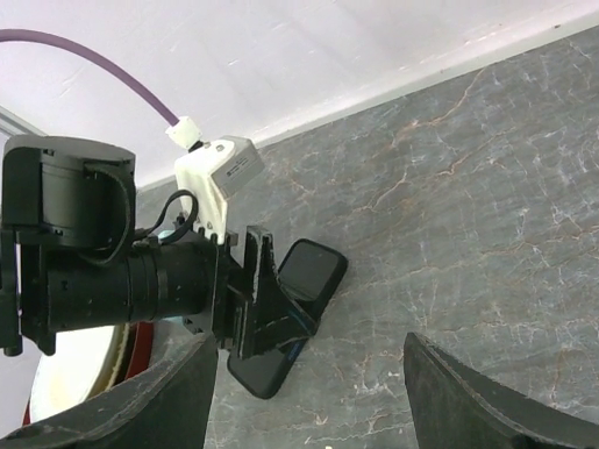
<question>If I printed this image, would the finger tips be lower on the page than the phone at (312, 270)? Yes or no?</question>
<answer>yes</answer>
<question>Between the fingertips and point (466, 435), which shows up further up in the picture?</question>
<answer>the fingertips</answer>
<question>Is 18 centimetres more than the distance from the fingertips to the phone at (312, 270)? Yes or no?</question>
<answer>no</answer>
